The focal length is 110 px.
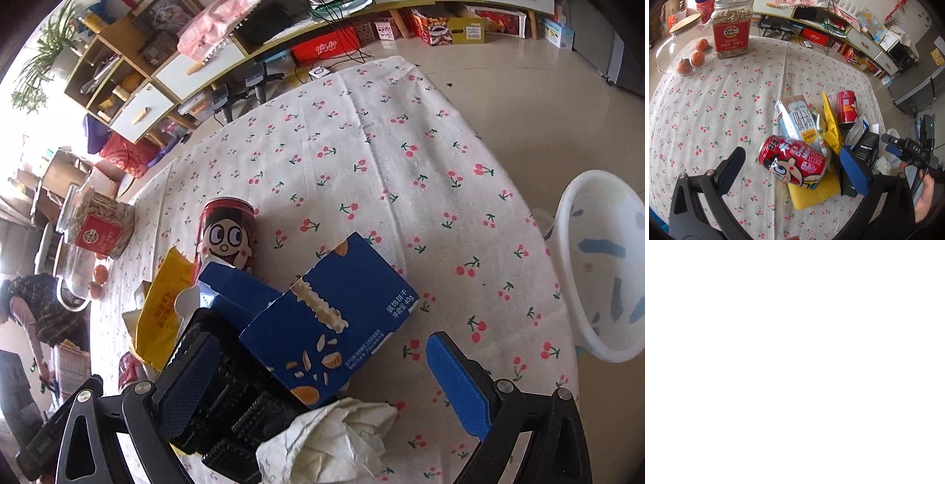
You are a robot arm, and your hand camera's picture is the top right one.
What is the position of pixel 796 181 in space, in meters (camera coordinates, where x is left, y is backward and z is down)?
(-0.005, -0.125, 0.080)

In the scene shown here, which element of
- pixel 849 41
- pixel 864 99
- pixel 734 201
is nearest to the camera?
pixel 734 201

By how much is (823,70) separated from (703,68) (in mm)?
328

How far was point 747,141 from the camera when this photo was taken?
0.575 ft

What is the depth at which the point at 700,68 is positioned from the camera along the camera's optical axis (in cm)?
19.1

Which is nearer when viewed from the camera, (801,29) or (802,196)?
(802,196)

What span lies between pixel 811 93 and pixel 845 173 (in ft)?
0.607

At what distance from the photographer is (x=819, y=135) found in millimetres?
160

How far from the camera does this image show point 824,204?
0.168 m

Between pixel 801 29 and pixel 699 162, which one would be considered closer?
pixel 699 162

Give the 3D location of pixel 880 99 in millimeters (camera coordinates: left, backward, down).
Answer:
(-1020, -1022, -187)

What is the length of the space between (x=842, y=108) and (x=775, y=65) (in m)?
0.184

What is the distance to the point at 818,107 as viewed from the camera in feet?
0.828

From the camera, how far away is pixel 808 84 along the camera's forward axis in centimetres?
26.9

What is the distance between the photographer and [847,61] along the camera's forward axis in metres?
1.033

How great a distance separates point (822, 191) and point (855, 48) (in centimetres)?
130.9

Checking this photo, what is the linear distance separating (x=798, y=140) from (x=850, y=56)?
1.237m

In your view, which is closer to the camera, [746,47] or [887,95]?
[746,47]

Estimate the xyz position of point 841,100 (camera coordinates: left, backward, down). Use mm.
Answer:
(-112, -242, -36)

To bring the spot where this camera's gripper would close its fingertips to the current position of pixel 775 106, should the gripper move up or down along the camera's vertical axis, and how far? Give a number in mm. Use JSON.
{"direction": "up", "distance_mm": 52}

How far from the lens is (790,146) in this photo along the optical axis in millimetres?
141

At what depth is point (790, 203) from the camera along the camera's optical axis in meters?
0.155

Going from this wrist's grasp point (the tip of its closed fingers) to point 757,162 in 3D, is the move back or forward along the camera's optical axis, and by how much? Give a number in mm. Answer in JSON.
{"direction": "forward", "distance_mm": 35}

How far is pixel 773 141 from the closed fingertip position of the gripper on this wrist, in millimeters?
28

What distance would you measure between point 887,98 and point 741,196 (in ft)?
5.695

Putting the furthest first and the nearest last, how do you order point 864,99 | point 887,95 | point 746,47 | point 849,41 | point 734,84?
1. point 887,95
2. point 849,41
3. point 864,99
4. point 746,47
5. point 734,84

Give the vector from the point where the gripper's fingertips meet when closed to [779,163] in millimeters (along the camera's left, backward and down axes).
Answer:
(16, -1, 23)
